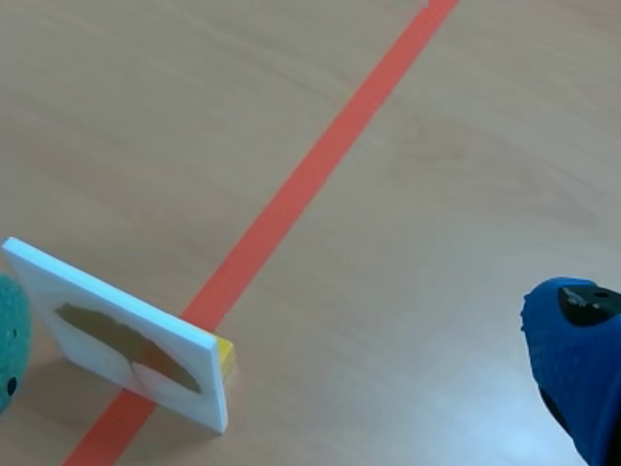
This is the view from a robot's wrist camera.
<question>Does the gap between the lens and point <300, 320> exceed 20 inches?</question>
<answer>No</answer>
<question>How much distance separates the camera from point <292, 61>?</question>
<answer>Roughly 44.1 centimetres</answer>
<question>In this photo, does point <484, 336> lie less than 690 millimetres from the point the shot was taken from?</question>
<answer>Yes</answer>
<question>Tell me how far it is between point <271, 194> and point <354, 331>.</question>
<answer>Roughly 10.0 centimetres</answer>
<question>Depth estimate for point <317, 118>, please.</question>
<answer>Roughly 41.4 centimetres</answer>
